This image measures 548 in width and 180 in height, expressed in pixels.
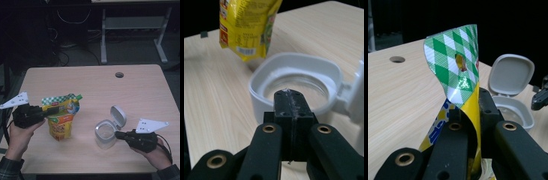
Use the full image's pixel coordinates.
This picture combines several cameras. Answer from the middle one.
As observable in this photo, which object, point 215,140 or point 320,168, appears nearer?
point 320,168

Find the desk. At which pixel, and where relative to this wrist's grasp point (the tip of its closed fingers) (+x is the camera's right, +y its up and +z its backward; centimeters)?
(213,90), offset (-11.8, 0.6, -18.5)

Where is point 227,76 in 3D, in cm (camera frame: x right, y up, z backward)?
(-9.5, 2.8, -32.8)

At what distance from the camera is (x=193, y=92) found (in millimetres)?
297

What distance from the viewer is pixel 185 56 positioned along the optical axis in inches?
15.75

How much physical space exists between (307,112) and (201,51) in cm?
40.5

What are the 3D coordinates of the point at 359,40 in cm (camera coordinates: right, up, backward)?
(20.7, 11.9, -39.5)

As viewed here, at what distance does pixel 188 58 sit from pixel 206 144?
0.26 meters

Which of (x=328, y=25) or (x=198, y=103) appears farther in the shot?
(x=328, y=25)

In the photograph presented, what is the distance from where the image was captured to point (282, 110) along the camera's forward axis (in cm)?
8.3

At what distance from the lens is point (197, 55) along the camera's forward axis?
0.40 m

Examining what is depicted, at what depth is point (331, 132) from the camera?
0.07 m

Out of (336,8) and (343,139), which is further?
(336,8)

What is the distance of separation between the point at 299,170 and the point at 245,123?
98mm

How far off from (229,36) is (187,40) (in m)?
0.27

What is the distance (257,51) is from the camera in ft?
0.98

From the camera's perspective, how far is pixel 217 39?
1.506 feet

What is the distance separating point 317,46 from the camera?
38.9 centimetres
